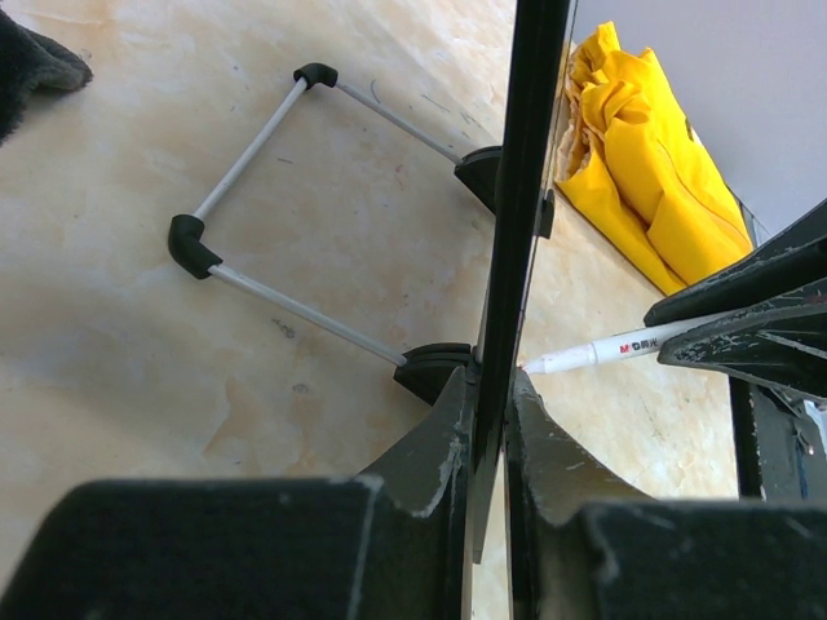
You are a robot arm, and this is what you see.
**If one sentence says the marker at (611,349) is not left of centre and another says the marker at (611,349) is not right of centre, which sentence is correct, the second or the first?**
The first

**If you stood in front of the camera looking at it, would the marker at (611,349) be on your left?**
Yes

